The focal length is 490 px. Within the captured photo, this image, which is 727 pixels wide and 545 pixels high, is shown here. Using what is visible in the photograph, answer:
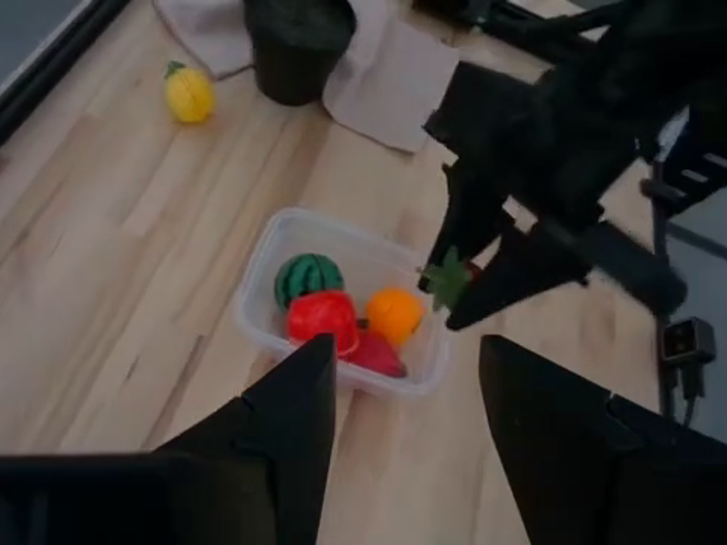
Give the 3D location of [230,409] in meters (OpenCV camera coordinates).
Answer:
(-0.019, 0.020, 0.070)

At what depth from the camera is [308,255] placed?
0.428 metres

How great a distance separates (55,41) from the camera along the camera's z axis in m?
0.509

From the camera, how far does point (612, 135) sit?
0.238 m

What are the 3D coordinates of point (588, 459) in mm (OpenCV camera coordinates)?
(30, 25, 64)

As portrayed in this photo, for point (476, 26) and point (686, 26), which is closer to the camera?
point (686, 26)

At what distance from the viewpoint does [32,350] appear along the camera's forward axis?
0.392 metres

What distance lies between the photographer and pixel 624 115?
237 mm

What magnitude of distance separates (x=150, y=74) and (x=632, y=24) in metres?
0.484

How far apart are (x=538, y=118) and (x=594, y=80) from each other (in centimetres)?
5.8

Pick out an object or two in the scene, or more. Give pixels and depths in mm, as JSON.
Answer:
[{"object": "orange", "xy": [396, 312], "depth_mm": 439}, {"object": "red fruit", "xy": [320, 320], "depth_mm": 380}, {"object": "toy watermelon", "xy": [309, 280], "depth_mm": 417}]

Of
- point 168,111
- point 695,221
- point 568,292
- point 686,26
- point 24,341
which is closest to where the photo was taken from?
point 686,26

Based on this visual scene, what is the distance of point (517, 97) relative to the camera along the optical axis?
0.210 metres

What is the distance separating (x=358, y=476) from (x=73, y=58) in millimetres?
512

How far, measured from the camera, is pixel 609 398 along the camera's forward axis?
73mm

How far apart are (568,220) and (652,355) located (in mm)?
427

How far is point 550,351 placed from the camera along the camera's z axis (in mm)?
530

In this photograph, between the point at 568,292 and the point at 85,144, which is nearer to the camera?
the point at 85,144
